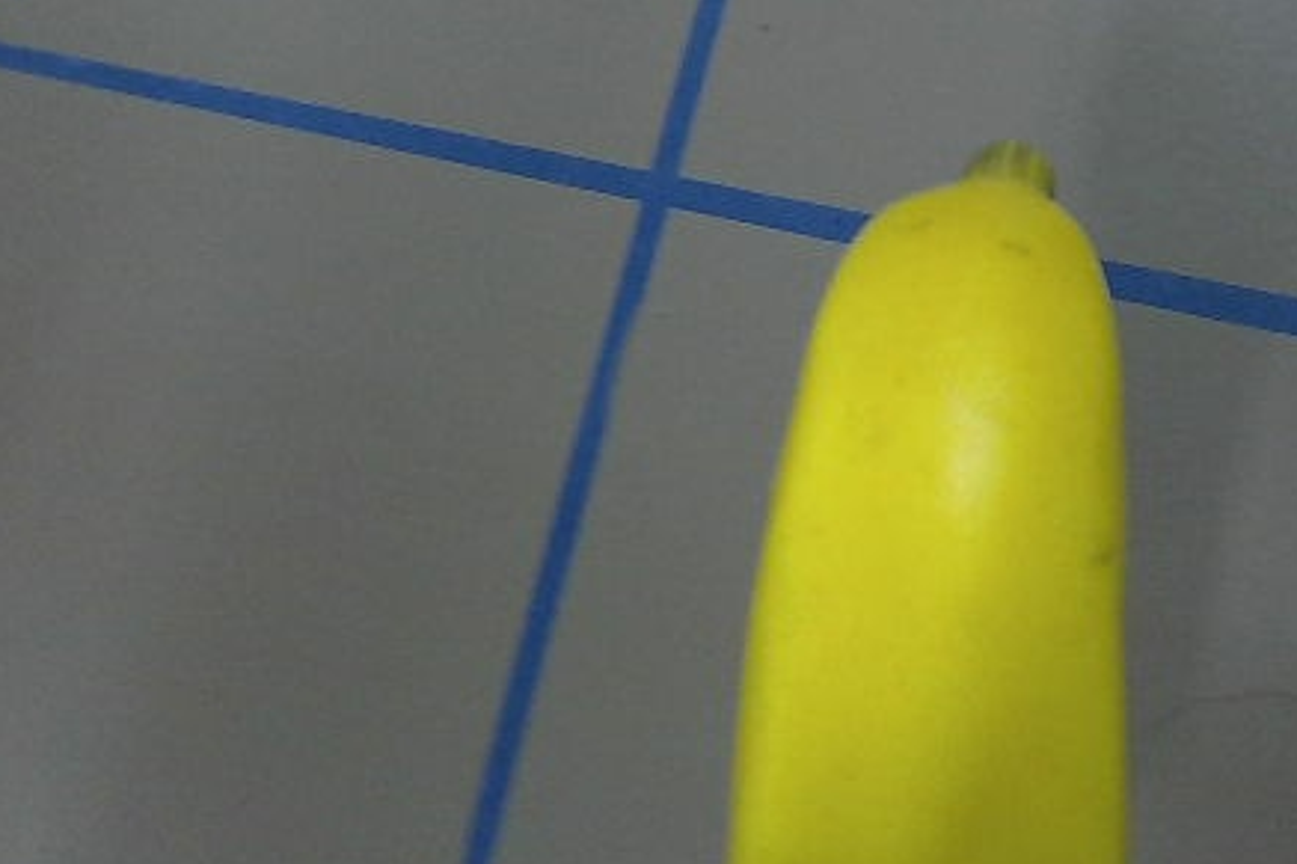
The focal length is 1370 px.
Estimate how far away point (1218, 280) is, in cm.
36.5
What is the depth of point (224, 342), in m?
0.480
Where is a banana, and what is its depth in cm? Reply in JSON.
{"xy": [927, 838], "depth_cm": 11.3}
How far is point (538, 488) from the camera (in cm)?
42.3
